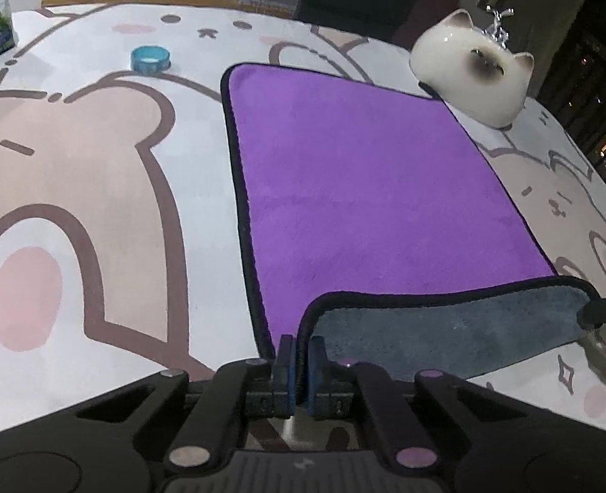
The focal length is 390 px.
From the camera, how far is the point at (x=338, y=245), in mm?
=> Approximately 252 mm.
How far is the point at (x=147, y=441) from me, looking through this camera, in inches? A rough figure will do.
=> Approximately 3 in.
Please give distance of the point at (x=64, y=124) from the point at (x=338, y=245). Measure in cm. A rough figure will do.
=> Approximately 23 cm.
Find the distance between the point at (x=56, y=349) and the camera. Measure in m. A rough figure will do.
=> Approximately 0.16 m.
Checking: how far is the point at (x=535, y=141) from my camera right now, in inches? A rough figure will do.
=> Approximately 21 in.
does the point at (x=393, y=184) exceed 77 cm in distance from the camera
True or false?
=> False.
